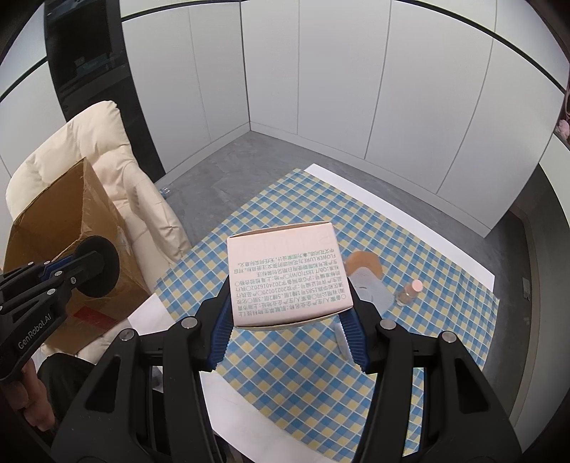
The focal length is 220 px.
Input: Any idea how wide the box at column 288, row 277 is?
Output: 5.0 cm.
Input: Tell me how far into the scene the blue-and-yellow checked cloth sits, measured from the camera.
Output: 25.7 cm.
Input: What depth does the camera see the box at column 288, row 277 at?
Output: 9.1 cm.
